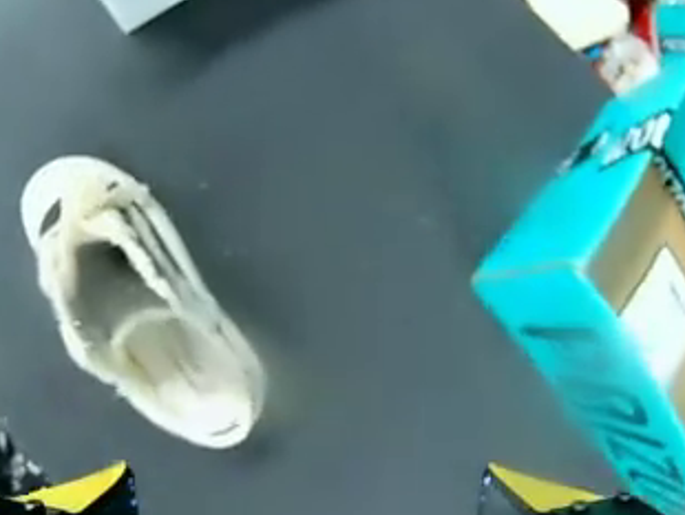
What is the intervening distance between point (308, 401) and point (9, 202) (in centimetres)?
32.2

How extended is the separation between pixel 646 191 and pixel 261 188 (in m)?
0.40

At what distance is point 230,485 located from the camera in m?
0.34

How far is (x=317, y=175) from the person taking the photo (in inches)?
15.16

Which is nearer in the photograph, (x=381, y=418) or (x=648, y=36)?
(x=381, y=418)

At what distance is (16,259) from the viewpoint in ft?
1.11

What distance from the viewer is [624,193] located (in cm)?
24.8

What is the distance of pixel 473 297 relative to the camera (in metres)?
0.39

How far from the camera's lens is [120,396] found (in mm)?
339

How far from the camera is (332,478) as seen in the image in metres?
0.36

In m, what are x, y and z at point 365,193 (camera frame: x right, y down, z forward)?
(0.019, -0.054, 0.389)

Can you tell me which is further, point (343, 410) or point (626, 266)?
point (626, 266)

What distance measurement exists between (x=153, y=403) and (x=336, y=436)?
0.15 meters

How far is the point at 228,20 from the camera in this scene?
39.3 cm

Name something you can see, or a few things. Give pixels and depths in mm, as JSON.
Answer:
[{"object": "shoe", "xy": [146, 308], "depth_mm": 282}, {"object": "shoebox", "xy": [664, 308], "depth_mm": 421}]

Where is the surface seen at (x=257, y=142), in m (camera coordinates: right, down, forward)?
(-0.070, -0.098, 0.382)

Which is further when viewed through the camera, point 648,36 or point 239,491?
point 648,36

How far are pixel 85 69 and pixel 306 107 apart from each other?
215 mm
